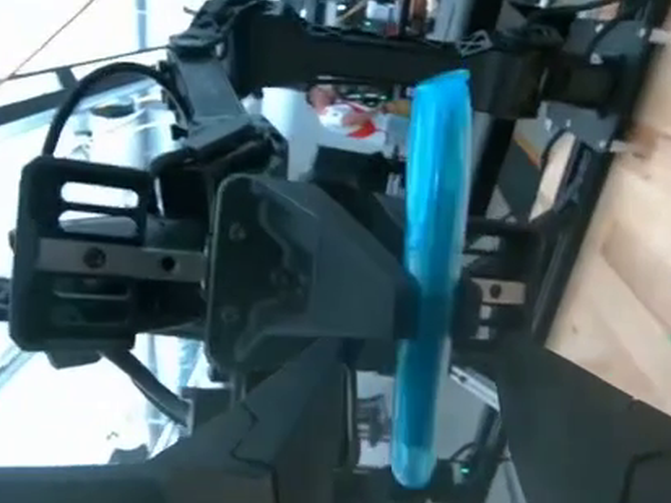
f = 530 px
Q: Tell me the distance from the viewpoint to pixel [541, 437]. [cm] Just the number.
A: 8.2
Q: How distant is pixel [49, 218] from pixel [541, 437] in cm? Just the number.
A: 15.0
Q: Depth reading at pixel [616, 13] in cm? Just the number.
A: 53.7
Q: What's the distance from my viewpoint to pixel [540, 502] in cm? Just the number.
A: 8.3
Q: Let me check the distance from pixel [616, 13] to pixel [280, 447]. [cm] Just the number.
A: 62.8
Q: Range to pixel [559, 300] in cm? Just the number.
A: 62.0
